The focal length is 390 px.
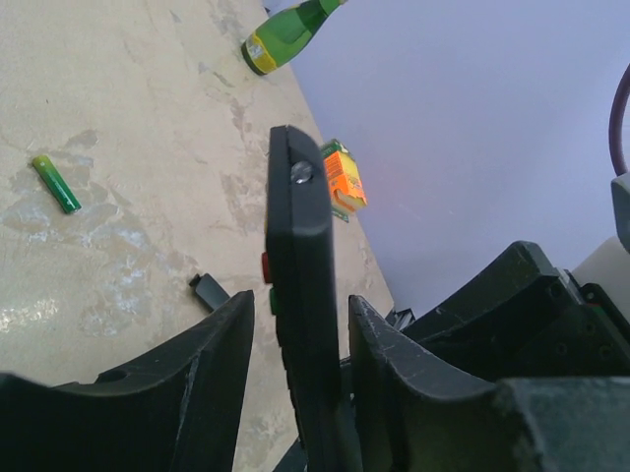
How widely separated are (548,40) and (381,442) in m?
0.79

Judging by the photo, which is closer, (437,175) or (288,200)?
(288,200)

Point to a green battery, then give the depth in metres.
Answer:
(56, 183), 0.268 metres

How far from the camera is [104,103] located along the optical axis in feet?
1.12

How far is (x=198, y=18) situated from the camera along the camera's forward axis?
0.54m

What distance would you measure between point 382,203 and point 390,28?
346 millimetres

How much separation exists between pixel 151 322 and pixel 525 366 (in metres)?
0.26

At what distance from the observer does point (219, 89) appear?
1.706 ft

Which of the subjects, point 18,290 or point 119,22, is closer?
point 18,290

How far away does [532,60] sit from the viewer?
66.2cm

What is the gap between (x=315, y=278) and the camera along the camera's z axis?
0.273ft

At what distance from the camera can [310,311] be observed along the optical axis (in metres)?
0.09

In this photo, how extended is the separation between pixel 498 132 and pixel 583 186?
17.1 centimetres

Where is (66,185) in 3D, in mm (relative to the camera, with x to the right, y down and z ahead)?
(-183, -39, 273)

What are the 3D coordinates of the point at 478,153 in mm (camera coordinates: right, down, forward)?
(296, -160, 717)

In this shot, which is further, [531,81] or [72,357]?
[531,81]

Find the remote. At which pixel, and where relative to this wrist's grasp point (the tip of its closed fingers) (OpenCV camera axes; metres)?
(300, 226), offset (0.004, -0.027, -0.073)

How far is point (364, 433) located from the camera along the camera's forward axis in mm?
92

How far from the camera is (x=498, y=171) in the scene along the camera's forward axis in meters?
0.71
